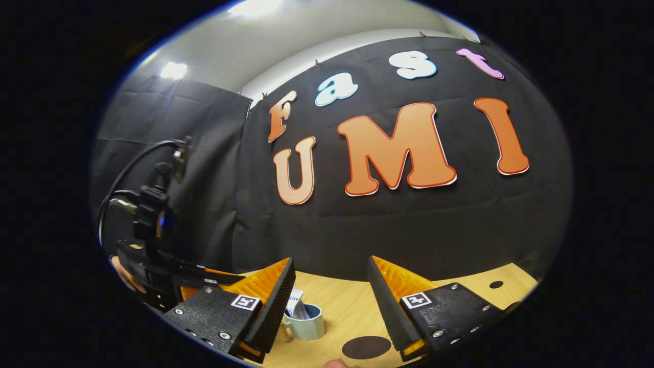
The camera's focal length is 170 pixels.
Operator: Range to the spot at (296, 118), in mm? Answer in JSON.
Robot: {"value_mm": 724}
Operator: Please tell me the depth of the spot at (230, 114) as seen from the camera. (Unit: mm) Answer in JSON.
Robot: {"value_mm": 884}
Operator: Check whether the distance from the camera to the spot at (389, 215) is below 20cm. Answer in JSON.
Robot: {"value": false}
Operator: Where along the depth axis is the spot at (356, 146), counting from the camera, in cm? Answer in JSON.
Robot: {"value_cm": 51.7}
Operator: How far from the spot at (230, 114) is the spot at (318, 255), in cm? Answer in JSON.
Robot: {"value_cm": 113.6}
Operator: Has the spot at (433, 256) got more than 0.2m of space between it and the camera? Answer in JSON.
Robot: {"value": true}
